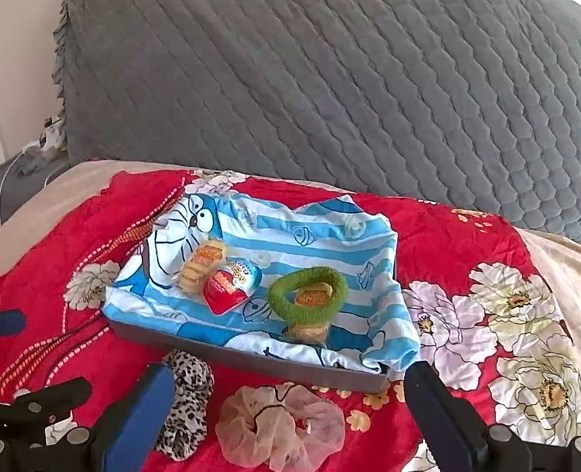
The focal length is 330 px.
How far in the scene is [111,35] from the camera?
58.8 cm

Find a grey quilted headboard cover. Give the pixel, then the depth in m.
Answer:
(348, 79), 0.574 m

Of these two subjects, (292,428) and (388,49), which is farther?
(388,49)

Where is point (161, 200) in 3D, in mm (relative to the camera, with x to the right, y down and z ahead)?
(-221, -65, 535)

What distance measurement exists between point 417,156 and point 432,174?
49 millimetres

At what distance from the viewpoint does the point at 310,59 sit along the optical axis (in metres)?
0.57

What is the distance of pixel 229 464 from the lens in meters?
0.22

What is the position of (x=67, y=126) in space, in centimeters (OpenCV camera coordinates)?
(-60.2, -31.7, 71.3)

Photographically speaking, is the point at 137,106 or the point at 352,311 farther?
the point at 137,106

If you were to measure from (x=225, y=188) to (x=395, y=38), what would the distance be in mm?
432

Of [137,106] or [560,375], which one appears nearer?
[560,375]

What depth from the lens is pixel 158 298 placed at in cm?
37.0

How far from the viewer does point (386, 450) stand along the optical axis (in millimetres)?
224

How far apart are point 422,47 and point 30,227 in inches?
32.12

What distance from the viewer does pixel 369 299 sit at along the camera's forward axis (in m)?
0.37

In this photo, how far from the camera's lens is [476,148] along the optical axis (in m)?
0.58

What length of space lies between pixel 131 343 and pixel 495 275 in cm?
47.6

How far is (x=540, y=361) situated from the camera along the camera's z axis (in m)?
0.28

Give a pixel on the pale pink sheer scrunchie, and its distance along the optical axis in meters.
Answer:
(281,429), 0.212 meters
